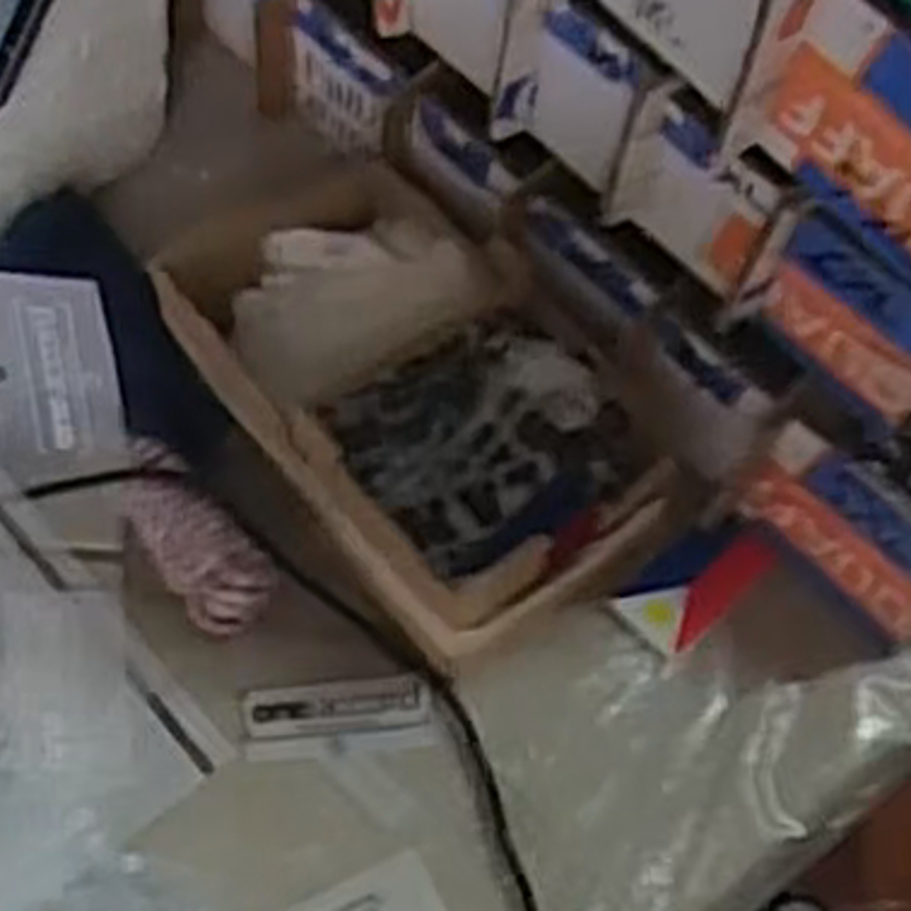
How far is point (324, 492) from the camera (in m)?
0.576
